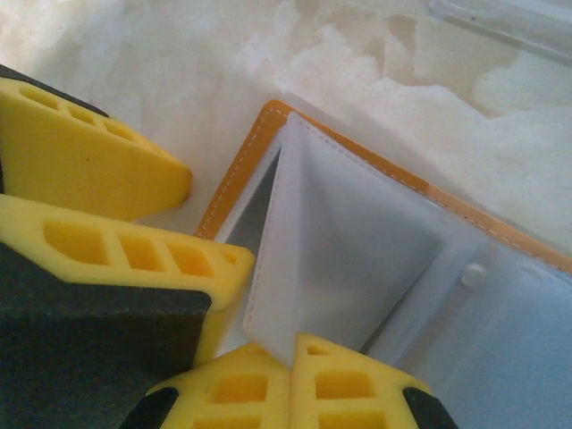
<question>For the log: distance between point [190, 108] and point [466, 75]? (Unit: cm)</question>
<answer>9.9 centimetres</answer>
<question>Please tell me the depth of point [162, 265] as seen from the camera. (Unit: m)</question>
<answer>0.068 metres</answer>
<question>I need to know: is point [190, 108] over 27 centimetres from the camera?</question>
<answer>no</answer>
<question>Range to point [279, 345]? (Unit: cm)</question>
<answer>7.4 centimetres</answer>
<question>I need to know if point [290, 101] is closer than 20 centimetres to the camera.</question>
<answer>yes</answer>
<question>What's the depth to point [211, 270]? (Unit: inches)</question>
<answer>3.1 inches</answer>
